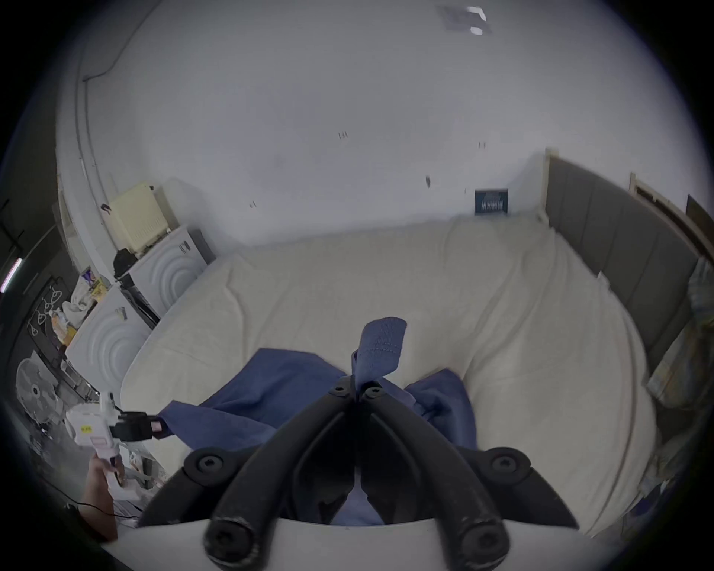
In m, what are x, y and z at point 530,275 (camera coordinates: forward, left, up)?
(0.480, -0.502, 0.029)

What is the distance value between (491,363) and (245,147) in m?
1.367

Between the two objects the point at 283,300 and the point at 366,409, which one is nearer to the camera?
the point at 366,409

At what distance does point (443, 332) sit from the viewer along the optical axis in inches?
17.67

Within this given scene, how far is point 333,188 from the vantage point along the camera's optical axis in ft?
3.188

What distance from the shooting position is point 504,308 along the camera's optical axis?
0.436 metres

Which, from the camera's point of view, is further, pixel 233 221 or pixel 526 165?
pixel 233 221

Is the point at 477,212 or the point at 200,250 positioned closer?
the point at 477,212

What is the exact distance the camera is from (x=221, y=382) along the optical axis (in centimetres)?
47.6

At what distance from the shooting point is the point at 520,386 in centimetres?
29.4

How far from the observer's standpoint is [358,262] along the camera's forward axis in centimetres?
76.6

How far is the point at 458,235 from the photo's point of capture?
75.5 cm

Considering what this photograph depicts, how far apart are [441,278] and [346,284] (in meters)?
0.296

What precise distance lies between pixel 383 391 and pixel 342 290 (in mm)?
570

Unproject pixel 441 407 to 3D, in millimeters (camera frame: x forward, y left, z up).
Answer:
(299, -141, -203)

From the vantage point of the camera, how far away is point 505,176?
73.2 cm

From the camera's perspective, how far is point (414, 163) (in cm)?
81.7

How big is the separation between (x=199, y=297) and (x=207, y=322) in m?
0.297

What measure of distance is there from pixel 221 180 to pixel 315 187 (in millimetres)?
646

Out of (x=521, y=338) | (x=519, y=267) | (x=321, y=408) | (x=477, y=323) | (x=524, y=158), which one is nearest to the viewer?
(x=321, y=408)

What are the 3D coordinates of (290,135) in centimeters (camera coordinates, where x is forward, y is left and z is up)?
(82.3, 32.1, 72.4)

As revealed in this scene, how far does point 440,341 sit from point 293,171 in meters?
1.006

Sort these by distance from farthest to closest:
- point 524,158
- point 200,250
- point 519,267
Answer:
point 200,250
point 524,158
point 519,267
